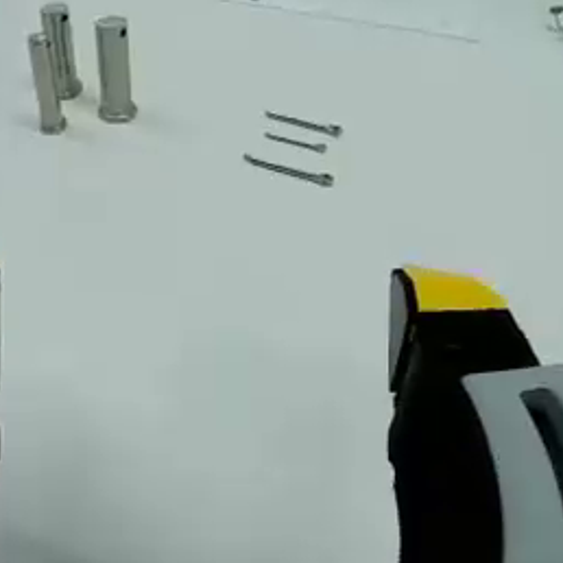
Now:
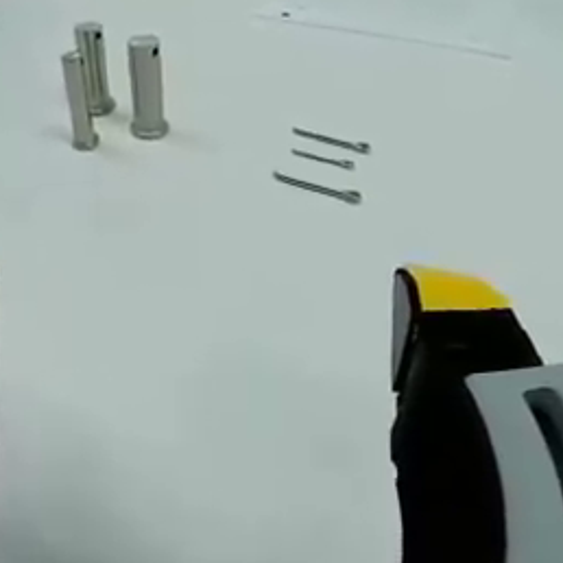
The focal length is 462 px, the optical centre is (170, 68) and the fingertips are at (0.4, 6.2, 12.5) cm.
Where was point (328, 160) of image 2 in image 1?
[300, 143]
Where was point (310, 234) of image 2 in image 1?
[285, 218]
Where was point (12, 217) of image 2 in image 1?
out of view
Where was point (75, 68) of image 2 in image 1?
[41, 51]
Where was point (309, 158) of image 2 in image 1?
[282, 141]
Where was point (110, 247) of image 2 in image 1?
[81, 232]
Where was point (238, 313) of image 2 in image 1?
[214, 297]
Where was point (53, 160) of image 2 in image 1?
[20, 144]
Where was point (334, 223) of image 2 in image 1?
[308, 207]
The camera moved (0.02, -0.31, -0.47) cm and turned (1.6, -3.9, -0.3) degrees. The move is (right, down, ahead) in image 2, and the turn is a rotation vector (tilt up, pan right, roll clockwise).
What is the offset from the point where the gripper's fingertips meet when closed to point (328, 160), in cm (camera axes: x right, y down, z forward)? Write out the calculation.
Match in image 1: (300, 143)
Lens distortion: small
Corrected for the turn = (300, 143) rotated by (-1.6, 3.9, 0.3) degrees = (335, 159)
Shift in x = 335 − 328 = 7 px, too small to triangulate
Depth ≈ 26.6 cm
Right of the camera ≈ 9.6 cm
Down from the camera ≈ 5.6 cm
Offset = (right, down, depth) − fingertips = (9.6, 5.6, 26.6) − (0.4, 6.2, 12.5) = (9.2, -0.6, 14.1) cm
Would closing now pinch that exact spot? no
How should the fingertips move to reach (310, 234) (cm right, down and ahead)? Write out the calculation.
Match in image 1: (285, 218)
Lens distortion: too large to triangulate
Depth ≈ 21.4 cm
Right of the camera ≈ 7.1 cm
Down from the camera ≈ 8.3 cm
Offset = (right, down, depth) − fingertips = (7.1, 8.3, 21.4) − (0.4, 6.2, 12.5) = (6.7, 2.1, 8.9) cm
Would closing now pinch that exact spot? no
